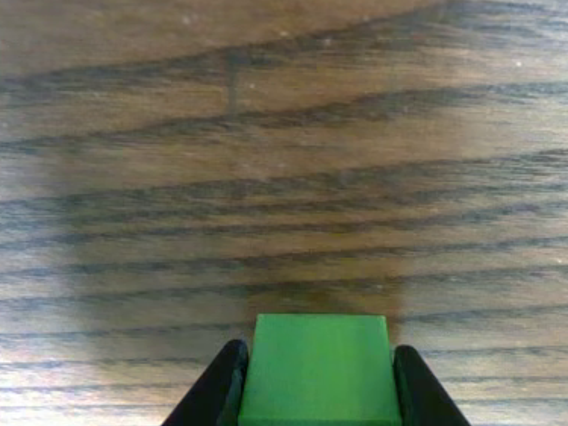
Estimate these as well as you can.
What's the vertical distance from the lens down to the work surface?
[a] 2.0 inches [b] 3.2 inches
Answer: [b]
